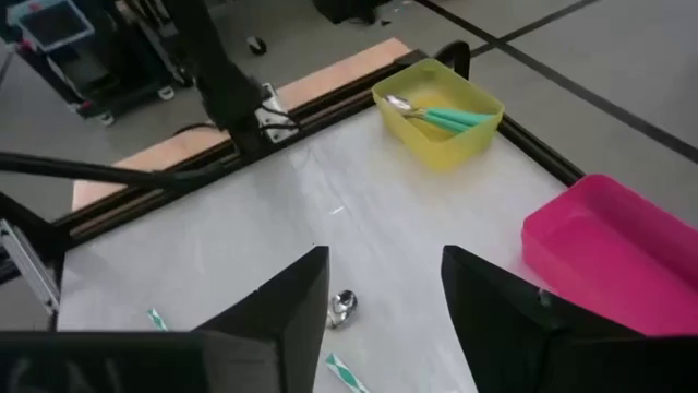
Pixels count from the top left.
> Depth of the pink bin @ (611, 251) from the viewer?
That's 16.3 in.
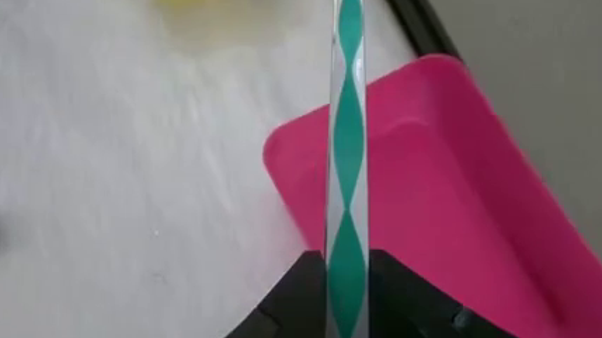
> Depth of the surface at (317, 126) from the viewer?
That's 10.6 in.
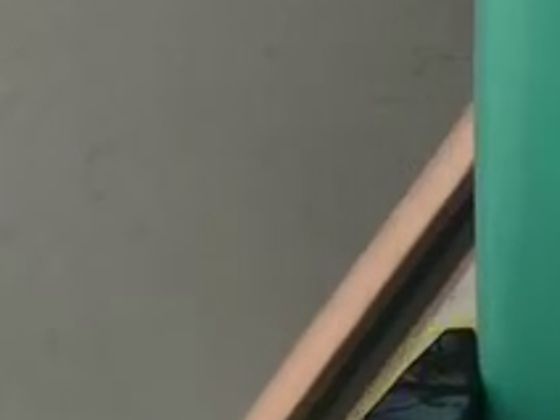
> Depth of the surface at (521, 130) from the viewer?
That's 3.0 in.
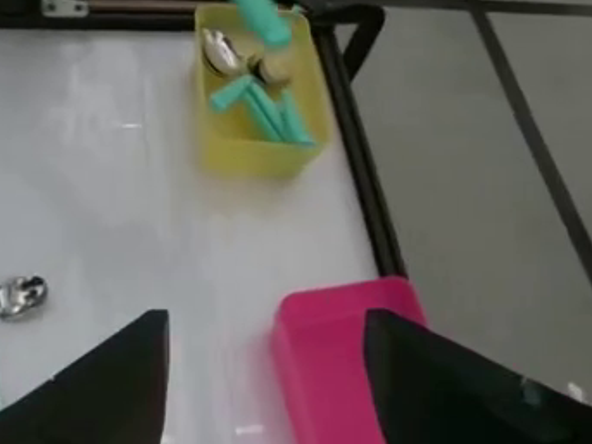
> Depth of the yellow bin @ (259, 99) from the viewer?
That's 23.6 in.
